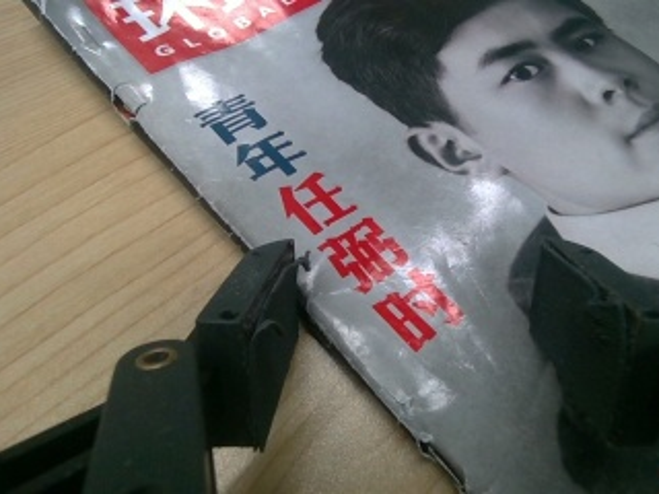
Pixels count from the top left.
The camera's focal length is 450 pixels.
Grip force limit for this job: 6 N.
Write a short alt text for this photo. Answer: Gripper jaws over a worn magazine
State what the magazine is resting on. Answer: A light wooden surface
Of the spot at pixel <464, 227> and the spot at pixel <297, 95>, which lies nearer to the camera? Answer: the spot at pixel <464, 227>
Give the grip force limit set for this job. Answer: 6 N
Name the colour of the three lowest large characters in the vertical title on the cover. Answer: The three lowest characters are red.
